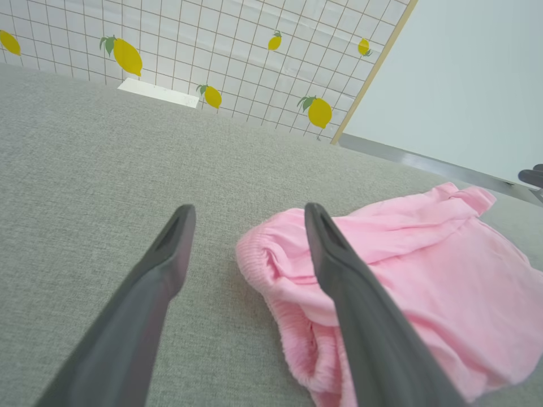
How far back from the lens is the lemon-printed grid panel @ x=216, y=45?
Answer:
Around 71.4 centimeters
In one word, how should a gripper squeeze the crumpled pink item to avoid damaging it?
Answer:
Gently
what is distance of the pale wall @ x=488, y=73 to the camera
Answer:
Around 95.1 centimeters
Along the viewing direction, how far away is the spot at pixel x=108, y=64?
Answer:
Around 72.7 centimeters
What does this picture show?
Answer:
Two dark gripper fingers reach toward a crumpled pink cloth on a grey surface, with a white grid panel printed with lemons and a plain pale panel behind.
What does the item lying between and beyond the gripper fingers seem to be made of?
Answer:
Soft fabric
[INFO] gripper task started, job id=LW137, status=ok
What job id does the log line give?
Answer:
LW137
